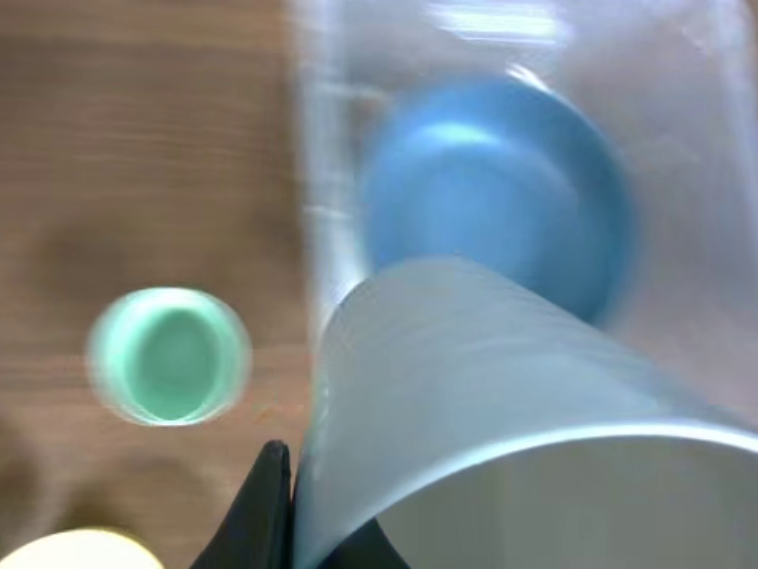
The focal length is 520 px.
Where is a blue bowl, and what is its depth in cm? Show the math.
Pixel: (493, 198)
Opposite edges: (373, 154), (632, 220)
Apparent span = √((632 − 373)² + (220 − 154)²) = 267 px
Real span ≈ 18.4 cm
Depth = focal length × real span / apparent span = 520 × 18.4 / 267 = 35.8 cm
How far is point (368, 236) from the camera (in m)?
0.374
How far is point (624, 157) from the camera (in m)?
0.395
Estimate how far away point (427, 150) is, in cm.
38.3
